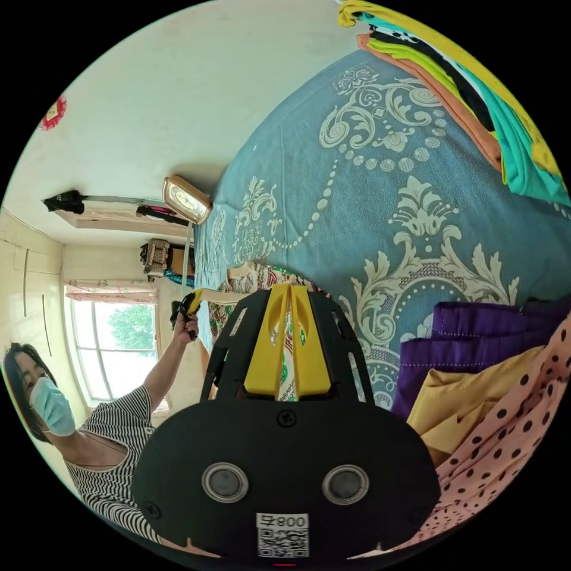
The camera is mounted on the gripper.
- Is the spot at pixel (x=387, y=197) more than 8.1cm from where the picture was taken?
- yes
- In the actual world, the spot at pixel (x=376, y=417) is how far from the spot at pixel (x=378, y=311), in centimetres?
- 15.5cm
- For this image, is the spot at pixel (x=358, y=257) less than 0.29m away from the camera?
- yes
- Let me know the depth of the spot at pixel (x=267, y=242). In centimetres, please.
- 39.1cm
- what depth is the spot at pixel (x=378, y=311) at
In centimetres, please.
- 17.7cm
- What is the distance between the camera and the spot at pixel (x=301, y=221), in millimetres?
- 294mm
